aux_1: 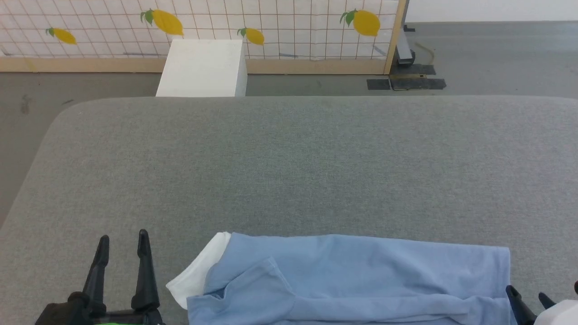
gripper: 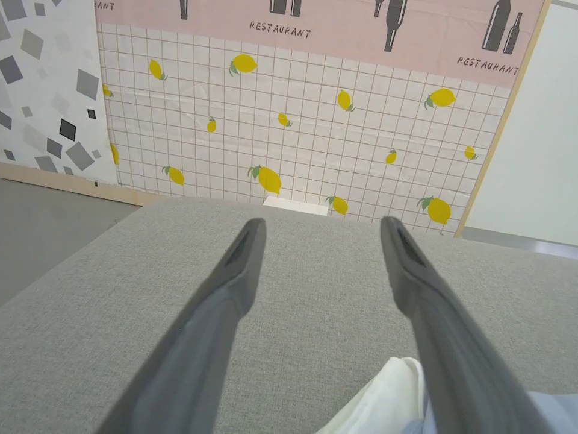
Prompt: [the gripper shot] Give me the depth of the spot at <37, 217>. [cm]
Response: 113.1 centimetres.

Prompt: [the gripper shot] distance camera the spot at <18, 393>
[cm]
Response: 22.6 centimetres.

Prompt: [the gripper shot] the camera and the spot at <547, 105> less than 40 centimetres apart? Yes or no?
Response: No.

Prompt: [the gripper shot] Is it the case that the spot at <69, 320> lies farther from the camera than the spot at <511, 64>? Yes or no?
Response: No.

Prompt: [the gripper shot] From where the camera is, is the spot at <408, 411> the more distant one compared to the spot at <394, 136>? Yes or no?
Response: No.

